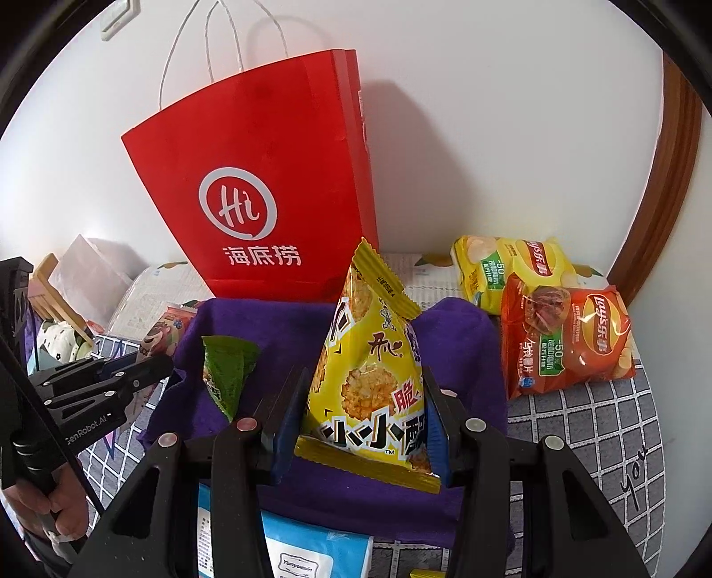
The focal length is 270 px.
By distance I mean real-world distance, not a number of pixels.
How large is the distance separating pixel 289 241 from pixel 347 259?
5.9 centimetres

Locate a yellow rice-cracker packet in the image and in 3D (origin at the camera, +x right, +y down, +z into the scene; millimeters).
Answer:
(370, 378), at (3, 24, 85)

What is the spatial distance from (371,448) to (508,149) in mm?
341

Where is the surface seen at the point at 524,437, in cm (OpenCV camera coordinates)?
(15.2, 12.6, 20.1)

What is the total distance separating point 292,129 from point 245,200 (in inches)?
3.15

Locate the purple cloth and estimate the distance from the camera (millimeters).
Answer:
[276,338], 295 millimeters

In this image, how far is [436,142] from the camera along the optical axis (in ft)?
0.885

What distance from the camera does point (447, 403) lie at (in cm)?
8.7

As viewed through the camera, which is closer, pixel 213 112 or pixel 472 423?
pixel 472 423

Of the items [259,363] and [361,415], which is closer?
[361,415]

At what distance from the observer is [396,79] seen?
0.715 feet

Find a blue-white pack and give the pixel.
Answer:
(312,551)

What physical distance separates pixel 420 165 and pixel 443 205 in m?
0.065

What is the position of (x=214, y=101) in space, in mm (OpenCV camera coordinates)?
(-111, -152, 142)

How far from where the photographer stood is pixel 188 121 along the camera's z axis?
152 millimetres

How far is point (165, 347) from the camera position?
0.163m

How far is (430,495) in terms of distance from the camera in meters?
0.182

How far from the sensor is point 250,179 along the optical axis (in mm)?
198

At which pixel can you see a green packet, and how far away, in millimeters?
[227,374], 240 millimeters

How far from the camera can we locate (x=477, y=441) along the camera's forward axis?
0.067 metres

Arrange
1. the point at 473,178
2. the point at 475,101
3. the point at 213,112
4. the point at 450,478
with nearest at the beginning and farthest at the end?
the point at 450,478, the point at 213,112, the point at 475,101, the point at 473,178
